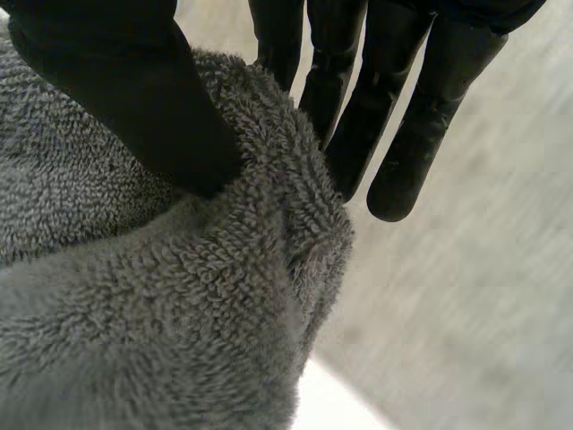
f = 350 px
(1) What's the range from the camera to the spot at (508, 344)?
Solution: 48.2 cm
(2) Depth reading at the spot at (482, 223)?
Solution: 50.7 cm
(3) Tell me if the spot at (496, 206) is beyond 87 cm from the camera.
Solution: No
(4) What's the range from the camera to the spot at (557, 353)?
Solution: 46.2 cm
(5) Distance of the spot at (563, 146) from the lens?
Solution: 47.9 cm
